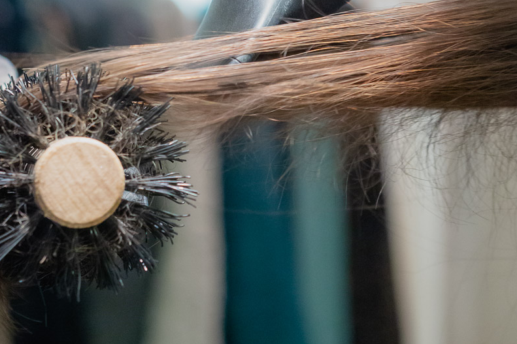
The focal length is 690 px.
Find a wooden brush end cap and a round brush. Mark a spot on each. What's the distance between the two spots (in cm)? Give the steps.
Wooden brush end cap: at (78, 182), depth ≈ 18.8 cm
Round brush: at (68, 182), depth ≈ 18.8 cm
Difference across the image ≈ 0.3 cm
Depth difference = 18.8 − 18.8 = 0.0 cm
Total distance = √(difference across the image² + depth difference²) = √(0.3² + 0.0²) = 0.3 cm
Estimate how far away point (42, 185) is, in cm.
18.8
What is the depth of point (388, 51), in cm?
21.7
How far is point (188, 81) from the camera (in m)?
0.223
